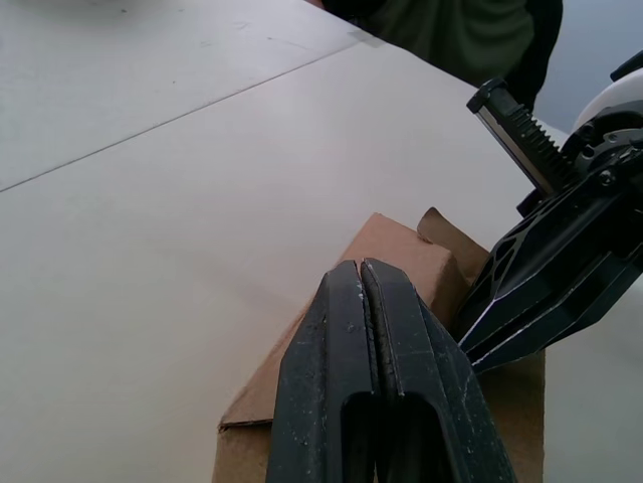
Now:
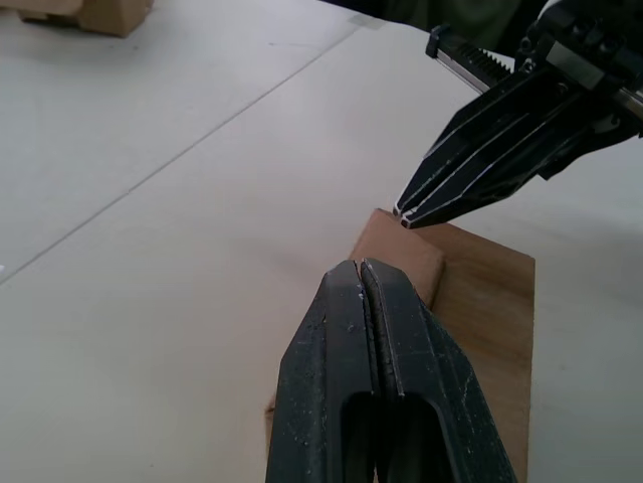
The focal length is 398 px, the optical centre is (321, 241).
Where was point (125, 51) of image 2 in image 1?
[111, 12]
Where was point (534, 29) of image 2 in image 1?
moved
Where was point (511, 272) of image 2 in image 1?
moved
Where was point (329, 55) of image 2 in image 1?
[324, 61]
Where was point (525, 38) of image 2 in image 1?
moved
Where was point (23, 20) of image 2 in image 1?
out of view
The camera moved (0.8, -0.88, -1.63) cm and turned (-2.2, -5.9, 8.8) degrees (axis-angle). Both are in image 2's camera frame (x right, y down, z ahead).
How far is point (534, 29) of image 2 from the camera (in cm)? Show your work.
Match in image 1: it moved, so can't triangulate
Depth ≈ 13.2 cm
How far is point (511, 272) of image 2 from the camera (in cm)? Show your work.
Match in image 1: it moved, so can't triangulate
Depth ≈ 14.2 cm
